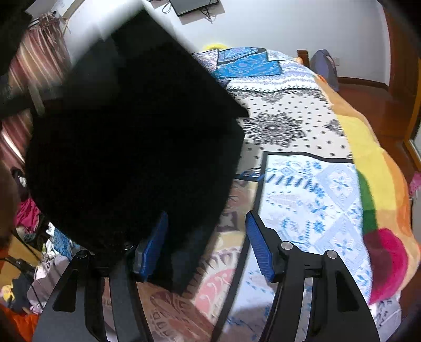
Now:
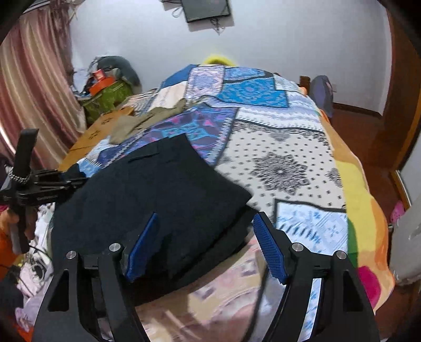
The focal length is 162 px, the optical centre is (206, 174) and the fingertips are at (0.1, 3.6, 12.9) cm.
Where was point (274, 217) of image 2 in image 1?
[263, 168]
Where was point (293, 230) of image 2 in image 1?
[286, 180]
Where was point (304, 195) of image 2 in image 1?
[300, 146]
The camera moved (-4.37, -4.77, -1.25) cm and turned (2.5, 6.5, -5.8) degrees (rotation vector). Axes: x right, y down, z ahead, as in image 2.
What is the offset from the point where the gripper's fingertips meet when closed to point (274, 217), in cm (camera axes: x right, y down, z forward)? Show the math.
In image 1: (263, 168)
Lens distortion: too large to triangulate
Depth by eye ≈ 18.7 cm
Right of the camera ≈ 8.5 cm
Down from the camera ≈ 5.3 cm
From the fingertips = (right, down, depth) - fingertips = (8.5, 5.3, 18.7) - (0.1, 3.6, 12.9) = (8.4, 1.7, 5.8) cm
Is that point where the fingertips would close? no
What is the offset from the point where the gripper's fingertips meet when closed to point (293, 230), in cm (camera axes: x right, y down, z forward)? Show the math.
In image 1: (286, 180)
Lens distortion: too large to triangulate
Depth by eye ≈ 16.9 cm
Right of the camera ≈ 10.6 cm
Down from the camera ≈ 6.8 cm
From the fingertips = (right, down, depth) - fingertips = (10.6, 6.8, 16.9) - (0.1, 3.6, 12.9) = (10.5, 3.2, 4.0) cm
Is that point where the fingertips would close? no
